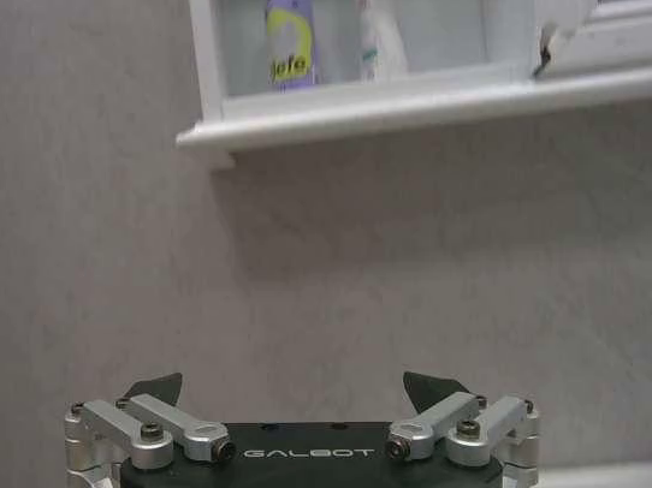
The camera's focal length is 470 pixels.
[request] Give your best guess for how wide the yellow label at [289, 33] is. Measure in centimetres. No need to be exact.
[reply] 4
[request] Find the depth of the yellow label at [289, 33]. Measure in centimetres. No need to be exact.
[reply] 42
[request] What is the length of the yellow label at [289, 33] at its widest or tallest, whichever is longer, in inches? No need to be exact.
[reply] 2
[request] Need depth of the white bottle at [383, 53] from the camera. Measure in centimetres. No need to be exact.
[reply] 44
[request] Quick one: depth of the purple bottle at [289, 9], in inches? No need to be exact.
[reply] 17
